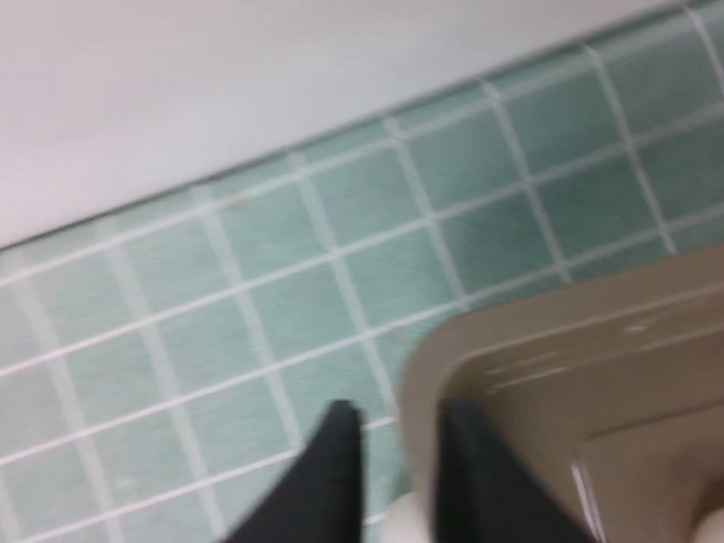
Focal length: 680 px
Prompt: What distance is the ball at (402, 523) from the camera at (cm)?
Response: 29.5 cm

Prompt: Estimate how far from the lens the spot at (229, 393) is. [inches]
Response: 12.6 in

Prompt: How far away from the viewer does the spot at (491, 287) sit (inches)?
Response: 12.2 in

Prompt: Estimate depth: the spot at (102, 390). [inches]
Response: 12.8 in

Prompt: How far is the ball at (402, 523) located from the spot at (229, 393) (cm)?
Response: 9.8 cm

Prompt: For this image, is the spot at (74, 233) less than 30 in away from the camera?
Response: yes

